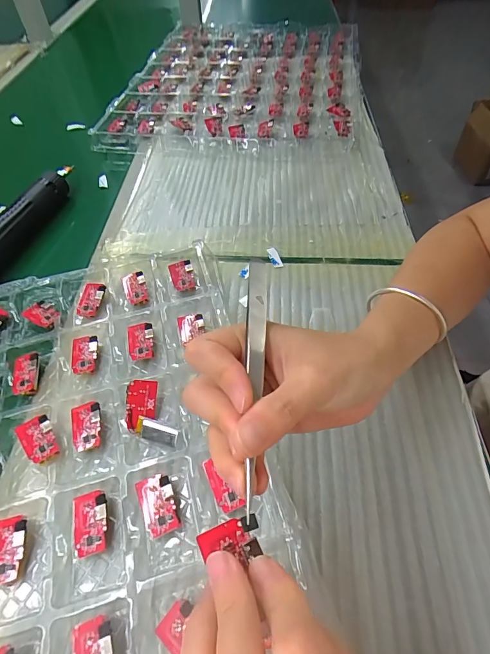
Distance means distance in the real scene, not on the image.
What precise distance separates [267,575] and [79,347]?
0.792 feet

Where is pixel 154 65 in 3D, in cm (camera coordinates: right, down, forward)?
(-16.8, -48.6, 69.7)

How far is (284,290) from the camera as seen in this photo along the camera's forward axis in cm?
35.7

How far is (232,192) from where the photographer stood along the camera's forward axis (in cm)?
45.4

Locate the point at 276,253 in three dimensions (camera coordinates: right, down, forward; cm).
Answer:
(3.3, -7.6, 38.6)

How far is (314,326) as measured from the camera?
32.5cm

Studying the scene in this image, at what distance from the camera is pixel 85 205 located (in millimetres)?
482

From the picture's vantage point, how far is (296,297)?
1.153 ft

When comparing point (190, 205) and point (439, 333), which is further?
point (190, 205)

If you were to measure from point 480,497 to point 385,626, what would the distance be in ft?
0.331

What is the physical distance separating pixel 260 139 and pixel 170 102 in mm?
200

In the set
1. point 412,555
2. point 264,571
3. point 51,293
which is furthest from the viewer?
point 51,293

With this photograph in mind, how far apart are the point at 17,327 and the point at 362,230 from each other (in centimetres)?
35.7

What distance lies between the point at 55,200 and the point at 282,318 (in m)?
0.324

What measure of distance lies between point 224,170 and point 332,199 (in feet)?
0.480

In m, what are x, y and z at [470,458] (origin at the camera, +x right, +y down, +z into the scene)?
(0.156, 0.091, 0.259)

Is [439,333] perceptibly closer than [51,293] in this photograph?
Yes

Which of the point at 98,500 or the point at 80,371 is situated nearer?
the point at 98,500

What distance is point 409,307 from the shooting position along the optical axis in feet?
0.820

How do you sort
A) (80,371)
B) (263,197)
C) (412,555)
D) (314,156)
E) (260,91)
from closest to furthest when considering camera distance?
(412,555) < (80,371) < (263,197) < (314,156) < (260,91)

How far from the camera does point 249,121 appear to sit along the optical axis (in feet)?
1.785

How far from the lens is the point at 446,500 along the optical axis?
24.5 centimetres

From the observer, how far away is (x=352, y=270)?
0.373 metres
